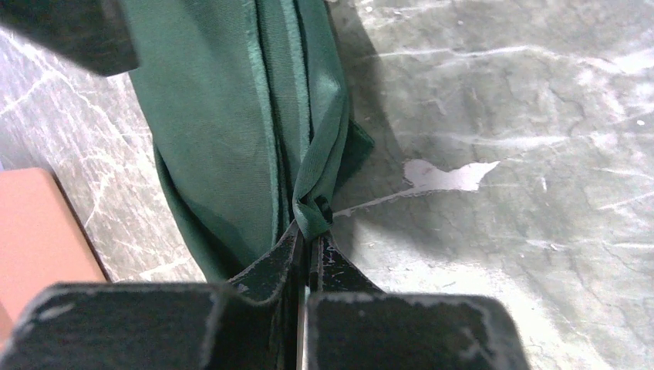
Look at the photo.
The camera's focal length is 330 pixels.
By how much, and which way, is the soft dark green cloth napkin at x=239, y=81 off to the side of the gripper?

3.7 cm left, roughly.

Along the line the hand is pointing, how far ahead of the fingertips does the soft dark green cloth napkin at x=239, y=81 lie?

Around 6.2 cm forward.

